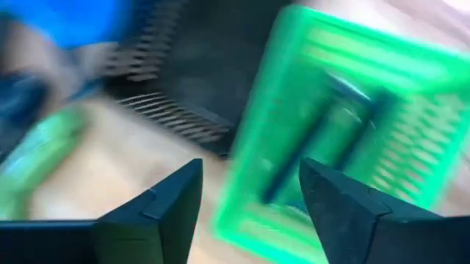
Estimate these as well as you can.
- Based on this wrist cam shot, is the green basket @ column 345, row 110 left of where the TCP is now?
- Nope
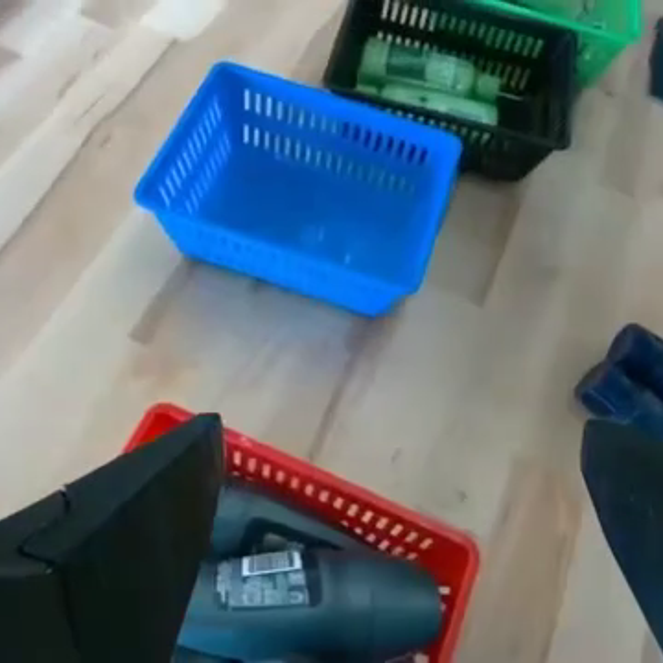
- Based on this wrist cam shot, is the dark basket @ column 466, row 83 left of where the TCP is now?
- Nope
